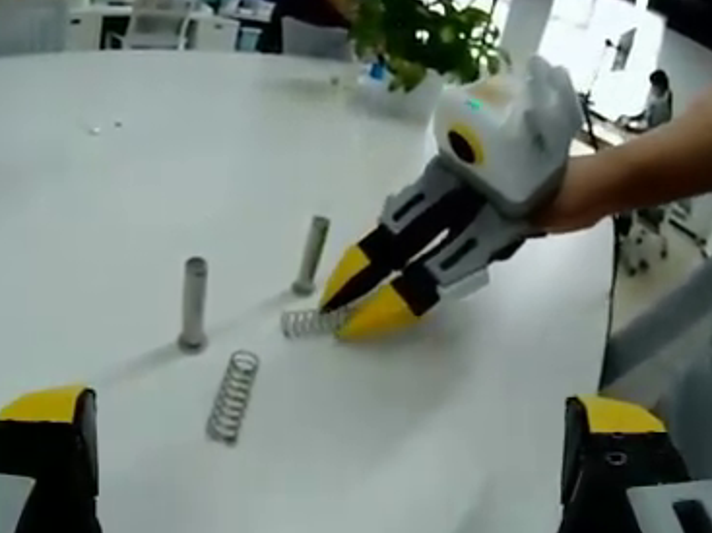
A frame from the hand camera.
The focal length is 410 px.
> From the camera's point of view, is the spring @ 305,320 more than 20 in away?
Nope.
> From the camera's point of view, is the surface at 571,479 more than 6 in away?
Nope.
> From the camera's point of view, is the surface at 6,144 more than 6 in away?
Yep.
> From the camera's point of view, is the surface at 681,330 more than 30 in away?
Nope.
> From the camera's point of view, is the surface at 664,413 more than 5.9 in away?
Yep.
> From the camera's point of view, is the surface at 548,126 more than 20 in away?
Nope.
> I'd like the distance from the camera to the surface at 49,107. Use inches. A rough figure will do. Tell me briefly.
The camera is separated from the surface at 49,107 by 17 in.
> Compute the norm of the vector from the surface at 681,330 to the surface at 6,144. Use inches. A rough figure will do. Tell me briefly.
Measured point to point, the surface at 681,330 and the surface at 6,144 are 28 in apart.
